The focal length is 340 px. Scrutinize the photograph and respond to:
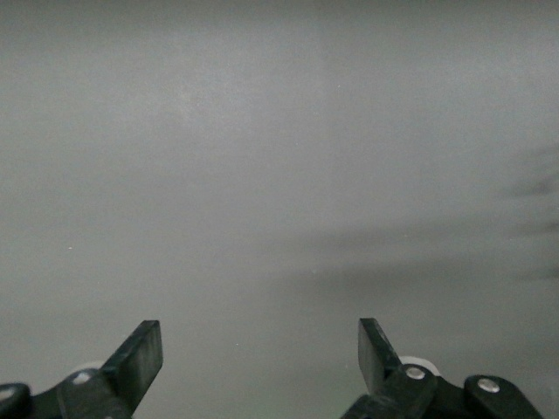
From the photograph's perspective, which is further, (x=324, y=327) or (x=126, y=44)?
(x=324, y=327)

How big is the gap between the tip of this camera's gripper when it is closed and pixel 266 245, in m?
0.386

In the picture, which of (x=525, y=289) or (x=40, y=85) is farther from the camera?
(x=525, y=289)

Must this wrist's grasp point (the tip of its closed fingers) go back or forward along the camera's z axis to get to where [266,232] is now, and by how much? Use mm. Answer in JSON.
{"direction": "forward", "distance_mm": 382}

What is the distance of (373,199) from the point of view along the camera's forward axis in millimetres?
538

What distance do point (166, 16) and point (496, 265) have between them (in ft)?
2.130

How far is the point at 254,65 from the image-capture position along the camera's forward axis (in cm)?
50.4

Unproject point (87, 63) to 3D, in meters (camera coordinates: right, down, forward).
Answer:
(-0.292, -0.225, 0.503)

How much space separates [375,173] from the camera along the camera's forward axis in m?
0.531

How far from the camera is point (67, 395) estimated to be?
9.9cm

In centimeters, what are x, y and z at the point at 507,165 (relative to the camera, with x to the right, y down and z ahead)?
(35.4, -7.5, 52.9)

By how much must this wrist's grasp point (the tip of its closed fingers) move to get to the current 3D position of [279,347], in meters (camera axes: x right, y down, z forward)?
(0.006, 0.169, 0.415)

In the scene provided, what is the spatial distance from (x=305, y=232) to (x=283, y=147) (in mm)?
139

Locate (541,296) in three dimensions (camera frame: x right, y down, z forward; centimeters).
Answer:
(43.7, 14.0, 56.4)

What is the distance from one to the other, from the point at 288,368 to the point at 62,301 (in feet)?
1.316

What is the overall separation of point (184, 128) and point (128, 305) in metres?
0.308

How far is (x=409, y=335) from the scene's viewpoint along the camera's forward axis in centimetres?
57.5

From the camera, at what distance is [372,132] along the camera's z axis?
520mm

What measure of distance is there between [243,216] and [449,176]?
332mm

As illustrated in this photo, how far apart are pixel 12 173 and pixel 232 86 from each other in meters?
0.375

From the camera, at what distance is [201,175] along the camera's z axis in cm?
53.1

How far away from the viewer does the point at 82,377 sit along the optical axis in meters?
0.105

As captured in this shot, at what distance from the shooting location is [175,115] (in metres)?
0.516

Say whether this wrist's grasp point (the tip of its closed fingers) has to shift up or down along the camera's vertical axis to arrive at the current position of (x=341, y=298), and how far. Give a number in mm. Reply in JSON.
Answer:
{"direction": "down", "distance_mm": 79}
